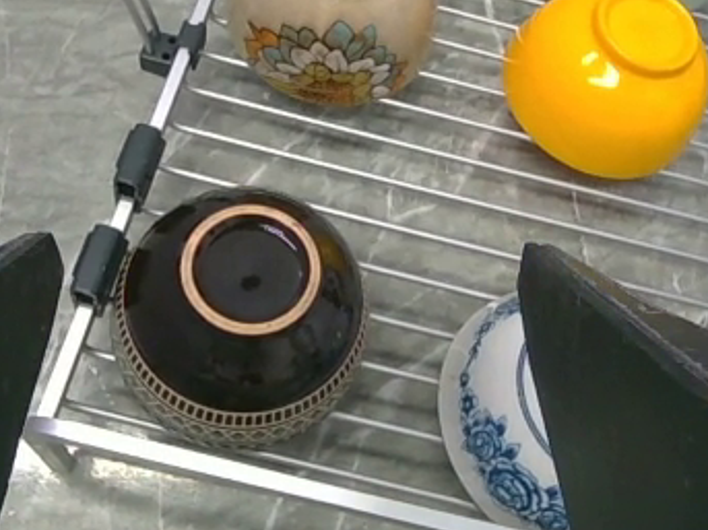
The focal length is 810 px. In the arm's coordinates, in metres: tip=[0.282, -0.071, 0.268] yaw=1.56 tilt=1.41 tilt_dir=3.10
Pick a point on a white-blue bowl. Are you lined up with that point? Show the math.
White-blue bowl: at (490, 409)
Going straight down, the gripper lands at: (219, 457)
Error right in the image ≈ 0.105 m
Error up in the image ≈ 0.018 m
Image right, in the arm's axes = (cos(yaw), sin(yaw)) = (cos(1.56), sin(1.56)) = (0.011, 1.000)
Image up, in the arm's axes = (-sin(yaw), cos(yaw)) = (-1.000, 0.011)
Move = error right × image right + error up × image up = 0.105 × (0.011, 1.000) + 0.018 × (-1.000, 0.011) = (-0.017, 0.105) m
Goal = tip + move = (0.282, -0.071) + (-0.017, 0.105) = (0.265, 0.034) m
Distance to move = √((-0.017)² + 0.105²) = 0.106 m
Lined up (within 0.02 m)? 0.106 ≥ 0.02, so no
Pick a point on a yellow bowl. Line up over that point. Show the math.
Yellow bowl: at (607, 69)
Going straight down, the gripper lands at: (219, 457)
Error right in the image ≈ 0.172 m
Error up in the image ≈ 0.179 m
Image right, in the arm's axes = (cos(yaw), sin(yaw)) = (cos(1.56), sin(1.56)) = (0.011, 1.000)
Image up, in the arm's axes = (-sin(yaw), cos(yaw)) = (-1.000, 0.011)
Move = error right × image right + error up × image up = 0.172 × (0.011, 1.000) + 0.179 × (-1.000, 0.011) = (-0.177, 0.174) m
Goal = tip + move = (0.282, -0.071) + (-0.177, 0.174) = (0.105, 0.103) m
Distance to move = √((-0.177)² + 0.174²) = 0.248 m
Lined up before the move (within 0.02 m)? 0.248 ≥ 0.02, so no
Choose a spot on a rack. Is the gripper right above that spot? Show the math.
Rack: at (434, 186)
Going straight down, the gripper lands at: (219, 457)
Error right in the image ≈ 0.112 m
Error up in the image ≈ 0.159 m
Image right, in the arm's axes = (cos(yaw), sin(yaw)) = (cos(1.56), sin(1.56)) = (0.011, 1.000)
Image up, in the arm's axes = (-sin(yaw), cos(yaw)) = (-1.000, 0.011)
Move = error right × image right + error up × image up = 0.112 × (0.011, 1.000) + 0.159 × (-1.000, 0.011) = (-0.158, 0.114) m
Goal = tip + move = (0.282, -0.071) + (-0.158, 0.114) = (0.124, 0.043) m
Distance to move = √((-0.158)² + 0.114²) = 0.195 m
Lined up (within 0.02 m)? 0.195 ≥ 0.02, so no
